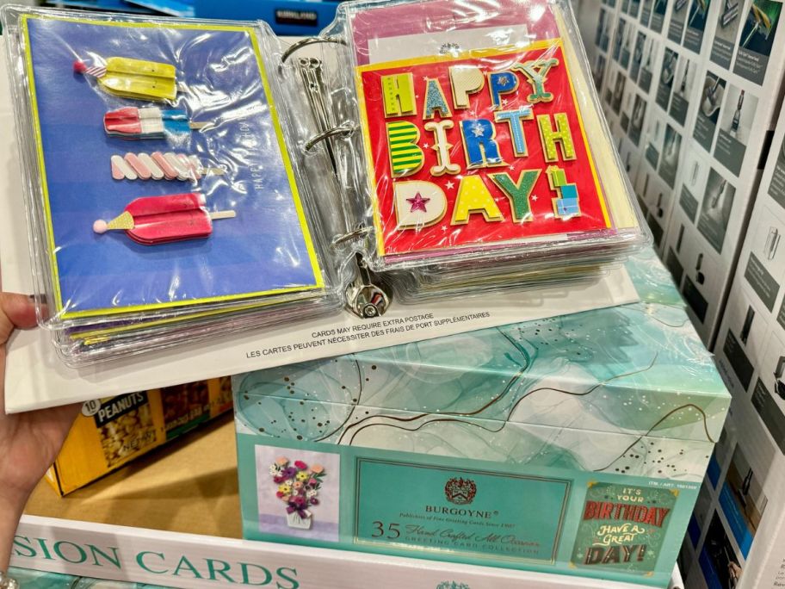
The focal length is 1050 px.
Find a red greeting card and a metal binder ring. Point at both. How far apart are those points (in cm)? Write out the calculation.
Red greeting card: at (478, 150), depth ≈ 55.6 cm
Metal binder ring: at (309, 42), depth ≈ 59.9 cm
Gap across the image ≈ 11.5 cm
Depth gap = 59.9 - 55.6 = 4.3 cm
Straight-line distance = sqrt(gap across the image^2 + depth gap^2) = sqrt(11.5^2 + 4.3^2) = 12.3 cm
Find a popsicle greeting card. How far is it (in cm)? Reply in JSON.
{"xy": [165, 164], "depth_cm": 54.7}
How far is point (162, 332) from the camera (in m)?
0.52
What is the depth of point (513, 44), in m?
0.58
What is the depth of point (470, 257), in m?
0.54
